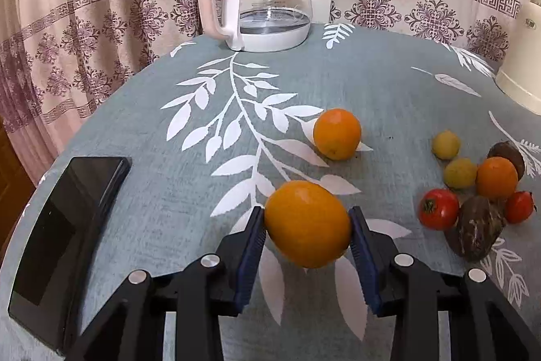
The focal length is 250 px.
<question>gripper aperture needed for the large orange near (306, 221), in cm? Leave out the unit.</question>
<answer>4.2</answer>
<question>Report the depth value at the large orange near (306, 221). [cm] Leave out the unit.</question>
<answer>10.2</answer>
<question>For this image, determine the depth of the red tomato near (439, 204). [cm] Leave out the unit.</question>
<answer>13.8</answer>
